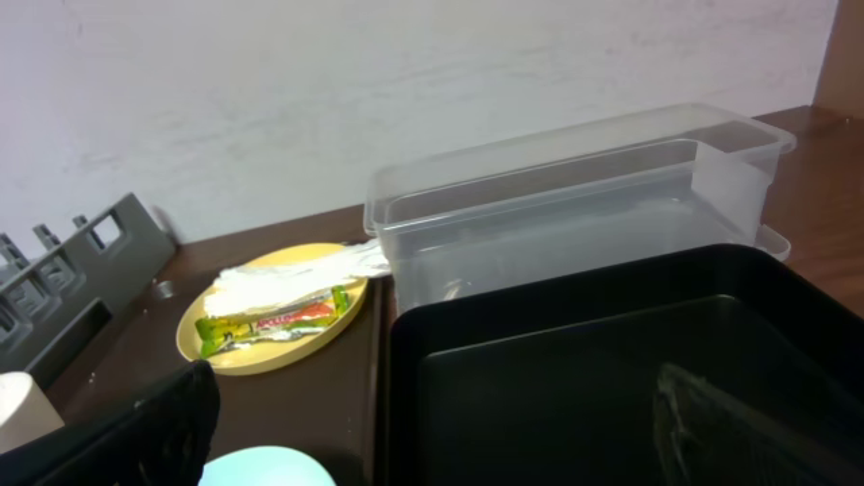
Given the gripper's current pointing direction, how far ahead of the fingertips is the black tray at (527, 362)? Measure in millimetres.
177
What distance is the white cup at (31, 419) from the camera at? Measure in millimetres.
264
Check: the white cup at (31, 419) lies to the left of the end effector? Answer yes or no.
yes
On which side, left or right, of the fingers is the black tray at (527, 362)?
right
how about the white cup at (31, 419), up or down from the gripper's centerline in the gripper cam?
down
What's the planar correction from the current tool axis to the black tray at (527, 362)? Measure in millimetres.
right 70, then down 138
